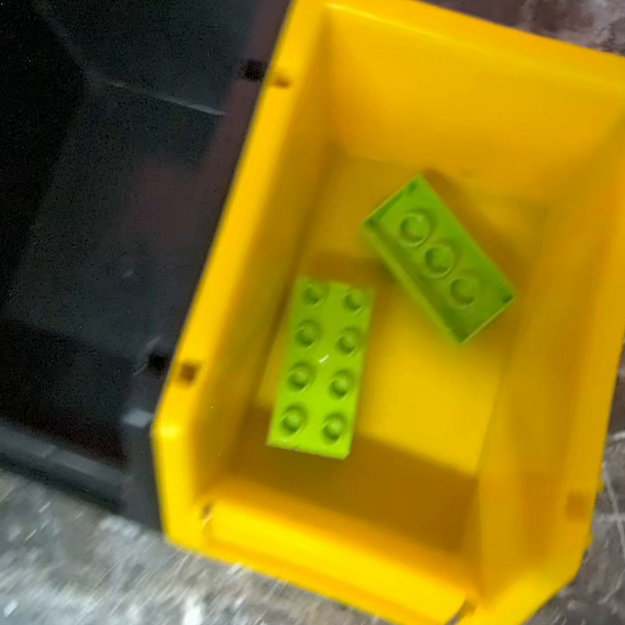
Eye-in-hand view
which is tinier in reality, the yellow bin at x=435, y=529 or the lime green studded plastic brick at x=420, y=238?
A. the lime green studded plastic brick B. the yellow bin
A.
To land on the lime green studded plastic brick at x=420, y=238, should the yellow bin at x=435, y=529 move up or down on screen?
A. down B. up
B.
